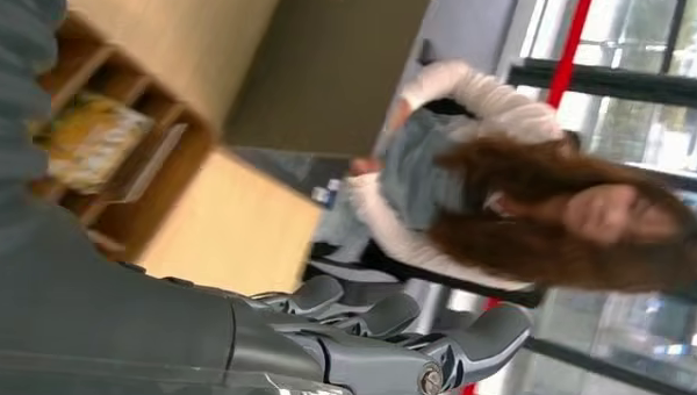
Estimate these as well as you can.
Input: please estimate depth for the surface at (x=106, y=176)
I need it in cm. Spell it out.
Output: Thirty-three centimetres
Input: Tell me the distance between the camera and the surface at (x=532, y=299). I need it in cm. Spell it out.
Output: One hundred twenty-two centimetres
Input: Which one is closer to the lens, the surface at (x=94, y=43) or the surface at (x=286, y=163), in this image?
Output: The surface at (x=94, y=43)
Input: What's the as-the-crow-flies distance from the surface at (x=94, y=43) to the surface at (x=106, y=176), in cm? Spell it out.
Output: Eight centimetres
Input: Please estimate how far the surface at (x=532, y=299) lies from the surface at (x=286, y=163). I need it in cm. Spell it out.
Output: Eighty-six centimetres
